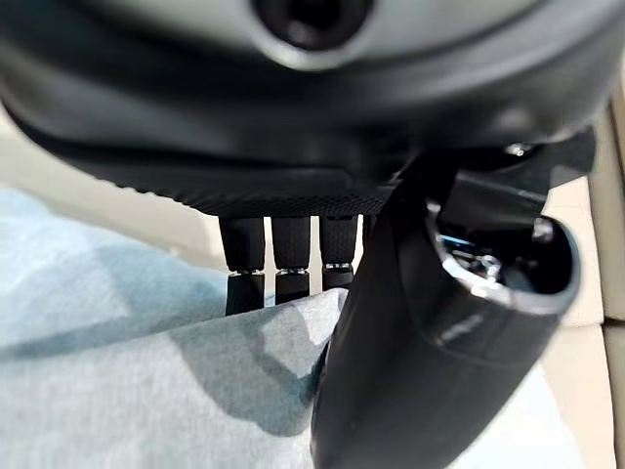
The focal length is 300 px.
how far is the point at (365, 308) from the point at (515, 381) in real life 3.7 centimetres
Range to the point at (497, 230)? 6.5 centimetres
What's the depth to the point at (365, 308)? 7.6 centimetres
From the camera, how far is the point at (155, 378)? 10.9 centimetres
